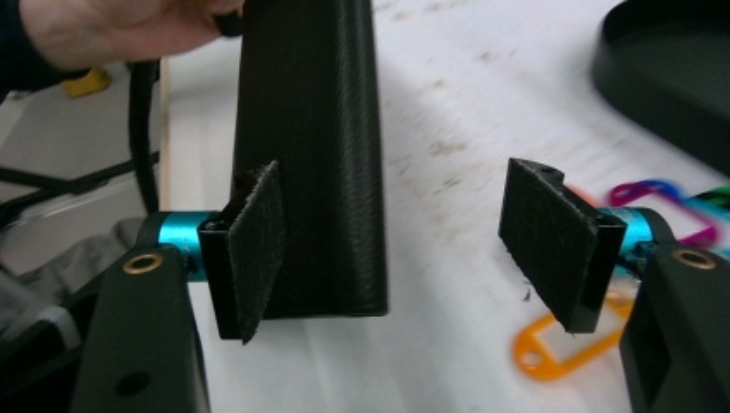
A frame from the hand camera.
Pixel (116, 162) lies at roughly 139 cm from the camera.
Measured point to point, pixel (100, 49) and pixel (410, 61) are 23 cm apart.
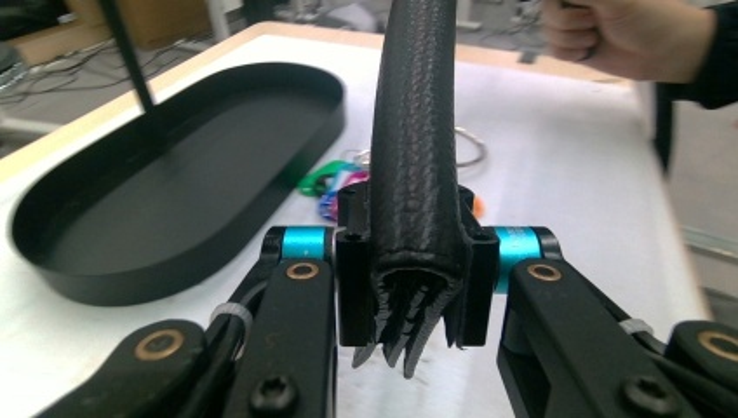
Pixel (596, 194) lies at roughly 30 cm from the camera.
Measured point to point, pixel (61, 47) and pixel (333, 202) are 256 cm apart.
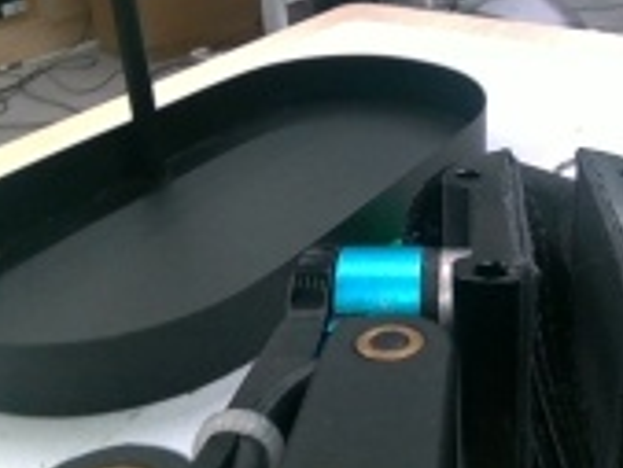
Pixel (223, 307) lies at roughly 28 cm from the camera.
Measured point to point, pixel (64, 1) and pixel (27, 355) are 262 cm apart.
